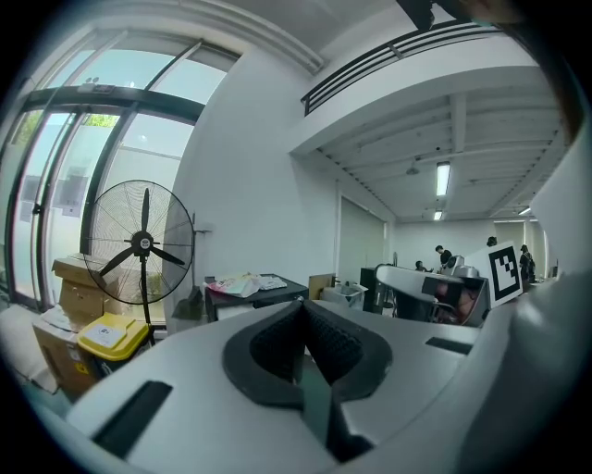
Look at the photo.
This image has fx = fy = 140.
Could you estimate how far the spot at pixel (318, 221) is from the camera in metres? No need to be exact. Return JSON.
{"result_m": 2.1}
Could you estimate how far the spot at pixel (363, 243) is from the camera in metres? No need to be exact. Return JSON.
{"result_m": 3.5}
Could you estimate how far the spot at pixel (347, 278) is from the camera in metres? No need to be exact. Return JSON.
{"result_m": 2.9}
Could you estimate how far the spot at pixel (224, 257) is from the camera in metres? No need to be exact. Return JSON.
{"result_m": 1.2}
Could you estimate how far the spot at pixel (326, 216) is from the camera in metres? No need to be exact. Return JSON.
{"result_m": 2.2}
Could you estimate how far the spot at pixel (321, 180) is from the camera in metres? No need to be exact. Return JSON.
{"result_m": 2.1}
